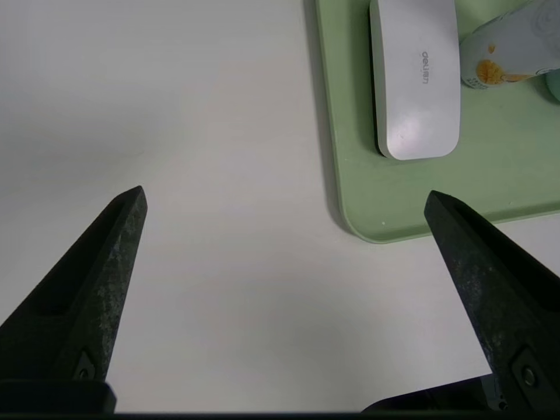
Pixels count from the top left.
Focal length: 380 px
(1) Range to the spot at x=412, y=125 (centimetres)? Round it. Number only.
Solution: 29
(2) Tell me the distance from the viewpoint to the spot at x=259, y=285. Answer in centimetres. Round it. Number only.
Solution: 30
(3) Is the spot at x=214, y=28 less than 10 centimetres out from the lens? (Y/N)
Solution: N
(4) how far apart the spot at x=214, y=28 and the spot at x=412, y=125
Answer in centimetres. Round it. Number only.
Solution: 16
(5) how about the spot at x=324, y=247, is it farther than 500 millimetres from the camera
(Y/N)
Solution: N
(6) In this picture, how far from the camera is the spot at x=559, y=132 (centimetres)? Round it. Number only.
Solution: 35
